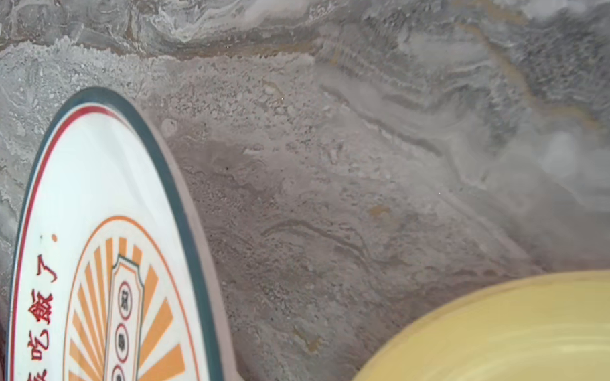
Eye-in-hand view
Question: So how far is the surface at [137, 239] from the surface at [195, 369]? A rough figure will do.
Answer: 0.05 m

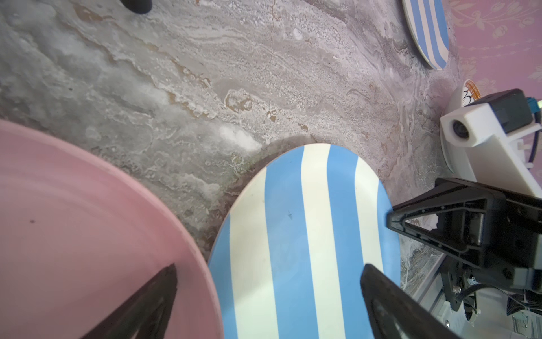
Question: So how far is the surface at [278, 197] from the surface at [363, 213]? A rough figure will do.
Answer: 0.10 m

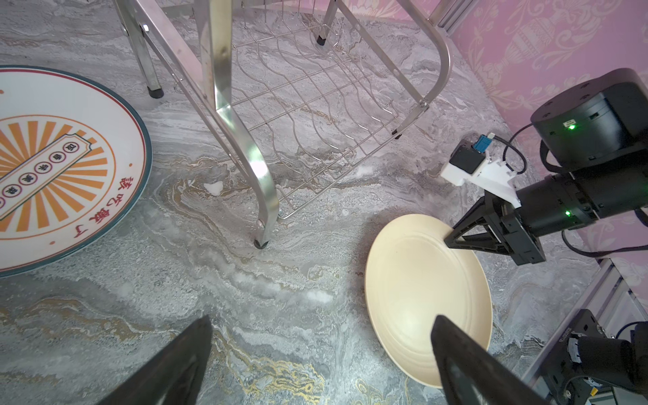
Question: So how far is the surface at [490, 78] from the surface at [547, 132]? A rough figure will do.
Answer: 0.59 m

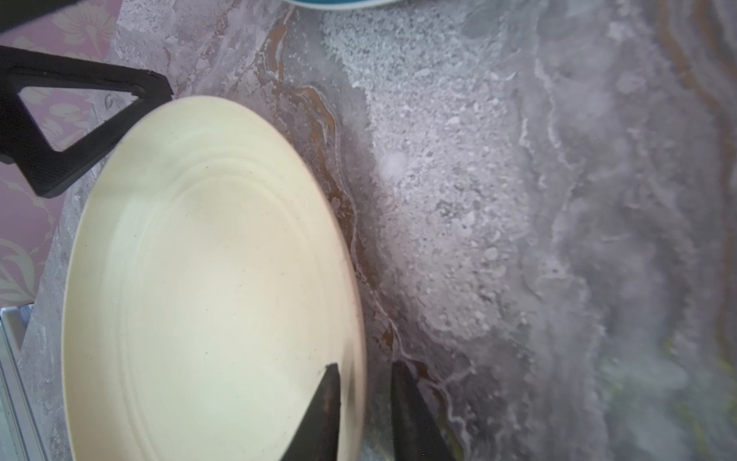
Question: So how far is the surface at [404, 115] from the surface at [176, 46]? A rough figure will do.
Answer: 0.17 m

